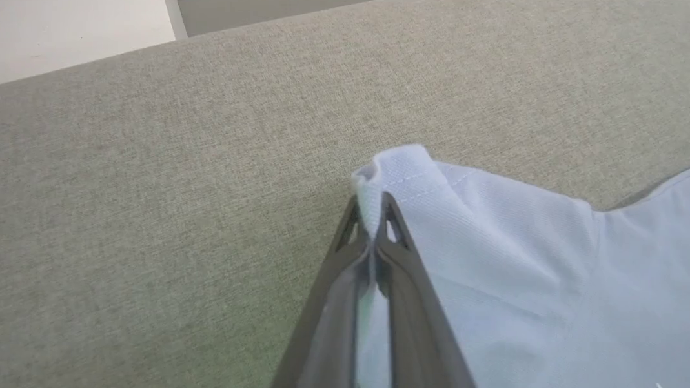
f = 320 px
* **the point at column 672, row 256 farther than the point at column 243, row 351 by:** 3 cm
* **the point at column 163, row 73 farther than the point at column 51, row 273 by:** 3 cm
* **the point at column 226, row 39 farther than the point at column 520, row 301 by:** 3 cm
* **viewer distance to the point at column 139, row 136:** 15 cm
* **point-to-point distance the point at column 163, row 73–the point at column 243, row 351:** 14 cm
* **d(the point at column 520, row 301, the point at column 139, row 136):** 20 cm
